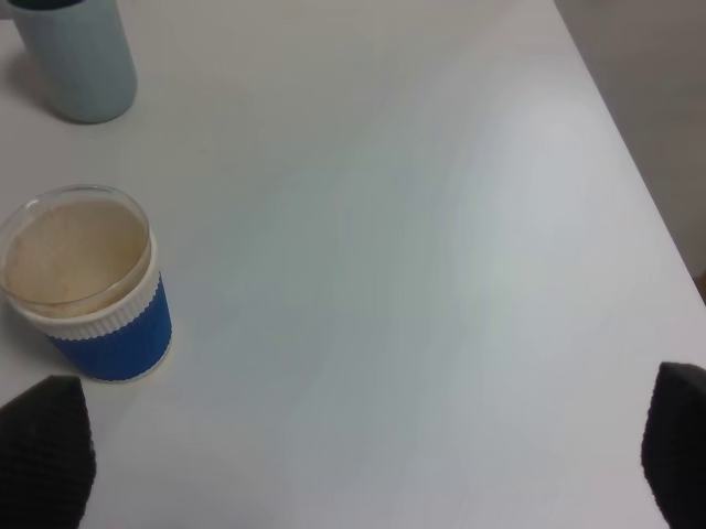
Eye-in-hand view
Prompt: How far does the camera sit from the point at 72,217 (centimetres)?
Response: 33.7 cm

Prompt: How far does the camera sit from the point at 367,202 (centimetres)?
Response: 47.4 cm

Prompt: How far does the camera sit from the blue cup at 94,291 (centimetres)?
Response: 31.5 cm

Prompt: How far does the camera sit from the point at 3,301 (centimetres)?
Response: 39.8 cm

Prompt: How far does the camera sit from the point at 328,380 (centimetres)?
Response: 38.2 cm

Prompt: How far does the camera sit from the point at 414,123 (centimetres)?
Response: 53.1 cm

